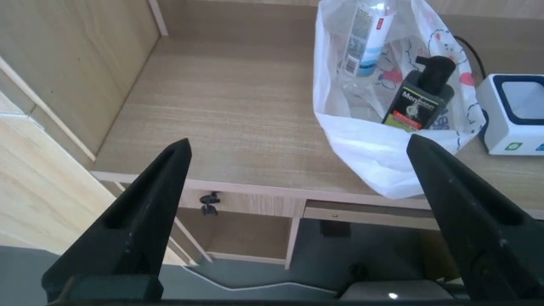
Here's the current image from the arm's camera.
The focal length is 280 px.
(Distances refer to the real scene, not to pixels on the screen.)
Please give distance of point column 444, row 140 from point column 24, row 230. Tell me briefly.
Estimated: 0.994 m.
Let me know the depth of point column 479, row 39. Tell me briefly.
Approximately 0.583 m.
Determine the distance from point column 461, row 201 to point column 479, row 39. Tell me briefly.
I'd say 0.672 m.
